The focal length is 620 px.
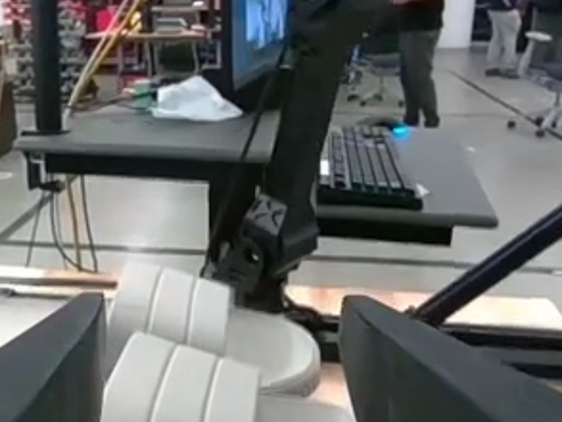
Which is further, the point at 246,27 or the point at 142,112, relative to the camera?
the point at 142,112

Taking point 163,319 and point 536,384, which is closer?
point 536,384

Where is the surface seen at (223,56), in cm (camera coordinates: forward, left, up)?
(92.4, 8.9, 23.0)

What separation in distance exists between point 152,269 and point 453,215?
2.095 ft

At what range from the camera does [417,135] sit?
1.407 metres

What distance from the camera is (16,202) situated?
352.0cm

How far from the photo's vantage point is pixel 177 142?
3.313 feet

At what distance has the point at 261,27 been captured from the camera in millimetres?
1083

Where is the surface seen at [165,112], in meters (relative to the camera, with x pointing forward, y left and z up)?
(1.194, 0.227, 0.193)

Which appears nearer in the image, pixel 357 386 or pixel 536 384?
pixel 536 384

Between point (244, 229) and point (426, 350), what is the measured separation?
553 millimetres

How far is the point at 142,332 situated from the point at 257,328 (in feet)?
0.324

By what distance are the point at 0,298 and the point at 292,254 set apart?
0.986 feet

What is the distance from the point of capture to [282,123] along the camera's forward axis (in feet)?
1.956

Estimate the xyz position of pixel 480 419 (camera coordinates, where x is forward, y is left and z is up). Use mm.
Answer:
(71, -21, -22)

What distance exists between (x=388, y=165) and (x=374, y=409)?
3.401ft

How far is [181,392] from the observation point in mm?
293

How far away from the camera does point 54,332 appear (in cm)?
8.3

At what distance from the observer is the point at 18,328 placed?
1.252 ft

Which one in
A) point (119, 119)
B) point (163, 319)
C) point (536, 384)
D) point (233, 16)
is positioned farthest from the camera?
point (119, 119)

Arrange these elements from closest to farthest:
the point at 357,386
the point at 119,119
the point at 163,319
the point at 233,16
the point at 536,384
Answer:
the point at 536,384, the point at 357,386, the point at 163,319, the point at 233,16, the point at 119,119

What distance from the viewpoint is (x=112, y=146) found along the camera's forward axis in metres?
1.005
